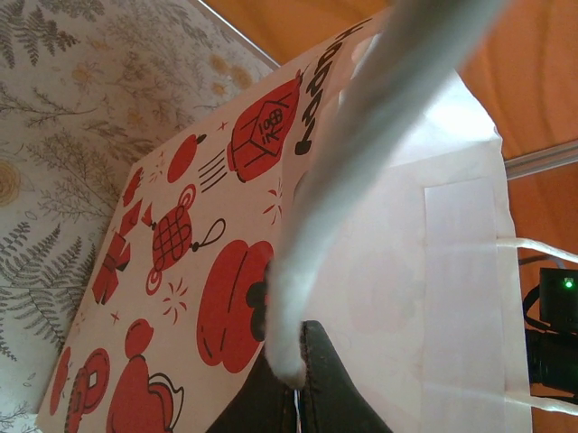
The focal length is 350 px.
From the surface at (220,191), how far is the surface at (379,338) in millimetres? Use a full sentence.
Measured point to point, the surface at (220,191) and the surface at (379,338) are 127 mm apart.
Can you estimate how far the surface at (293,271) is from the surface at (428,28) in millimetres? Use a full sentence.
The surface at (293,271) lies at a distance from the surface at (428,28) of about 95 mm.
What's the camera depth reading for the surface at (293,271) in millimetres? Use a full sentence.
The camera depth at the surface at (293,271) is 98 mm.
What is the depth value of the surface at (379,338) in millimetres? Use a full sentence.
In camera coordinates, the surface at (379,338) has a depth of 207 mm.
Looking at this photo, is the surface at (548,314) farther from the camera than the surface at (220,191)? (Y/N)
Y
